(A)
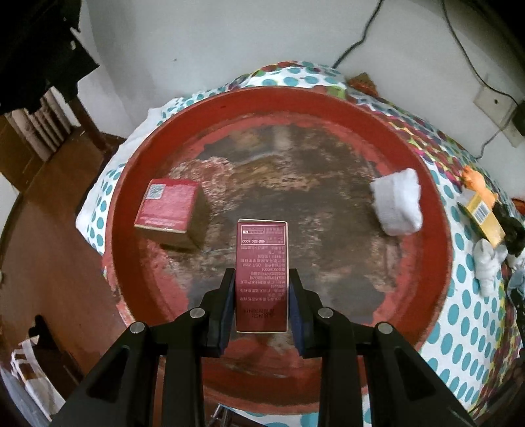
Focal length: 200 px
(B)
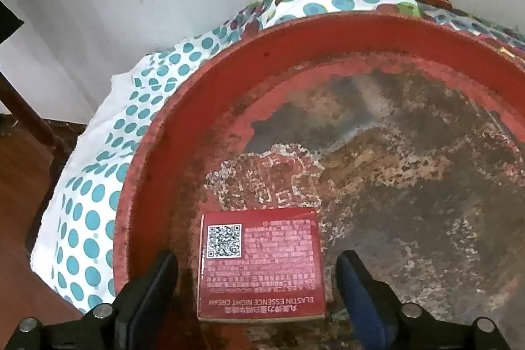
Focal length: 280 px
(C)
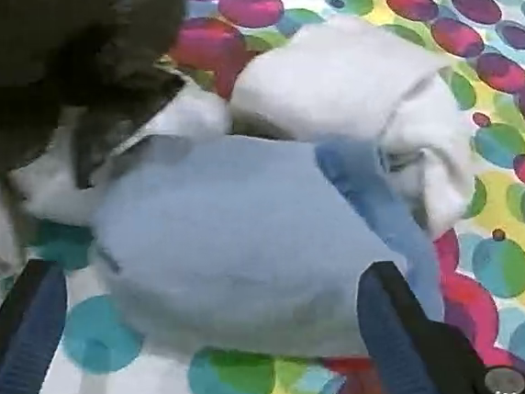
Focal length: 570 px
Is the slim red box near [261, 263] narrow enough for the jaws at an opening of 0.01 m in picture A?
No.

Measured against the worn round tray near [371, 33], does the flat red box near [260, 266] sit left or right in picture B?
Left.

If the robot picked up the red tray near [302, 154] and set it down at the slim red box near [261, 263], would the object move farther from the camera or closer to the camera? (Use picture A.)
Closer.

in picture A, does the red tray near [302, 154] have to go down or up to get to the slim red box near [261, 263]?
Down.

